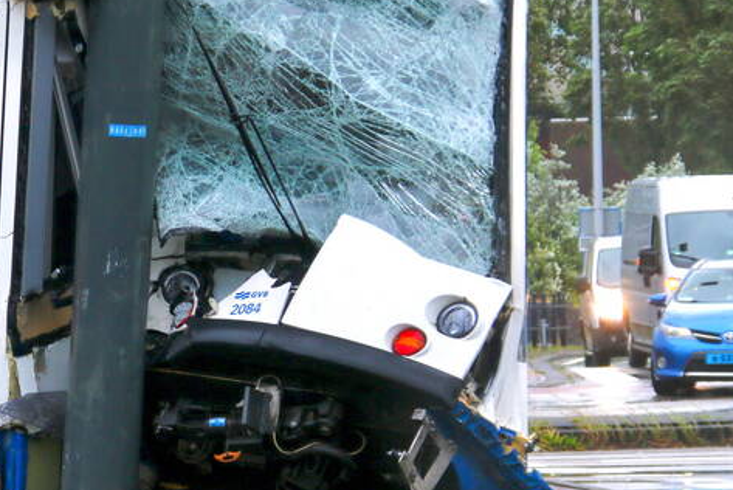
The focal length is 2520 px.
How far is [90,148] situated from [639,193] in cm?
3082

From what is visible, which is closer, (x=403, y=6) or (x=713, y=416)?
(x=403, y=6)

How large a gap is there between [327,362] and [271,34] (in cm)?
141

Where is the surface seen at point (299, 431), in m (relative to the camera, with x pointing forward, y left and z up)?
(9.52, 0.25, -0.71)

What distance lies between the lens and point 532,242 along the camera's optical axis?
4995cm

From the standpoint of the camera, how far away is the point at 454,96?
9.79 m

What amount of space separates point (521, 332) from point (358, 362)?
795mm

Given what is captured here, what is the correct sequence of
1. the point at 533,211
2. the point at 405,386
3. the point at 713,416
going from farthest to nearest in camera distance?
the point at 533,211
the point at 713,416
the point at 405,386

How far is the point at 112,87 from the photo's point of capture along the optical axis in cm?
948

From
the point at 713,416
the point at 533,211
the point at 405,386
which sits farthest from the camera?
the point at 533,211

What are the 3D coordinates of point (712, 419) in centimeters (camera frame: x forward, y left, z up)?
(2476, -337, -170)

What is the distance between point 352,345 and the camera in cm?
912

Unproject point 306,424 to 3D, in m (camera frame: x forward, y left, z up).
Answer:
(9.50, 0.23, -0.67)

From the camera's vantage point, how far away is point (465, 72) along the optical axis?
982 cm

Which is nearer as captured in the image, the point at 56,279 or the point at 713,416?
the point at 56,279

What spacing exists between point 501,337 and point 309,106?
3.88ft

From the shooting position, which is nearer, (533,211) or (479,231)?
(479,231)

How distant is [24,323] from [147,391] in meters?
0.59

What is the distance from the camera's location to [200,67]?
9.84 metres

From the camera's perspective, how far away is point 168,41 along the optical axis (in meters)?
9.83

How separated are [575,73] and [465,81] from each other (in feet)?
193

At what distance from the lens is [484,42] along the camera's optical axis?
9.84 metres

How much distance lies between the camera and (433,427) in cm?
928
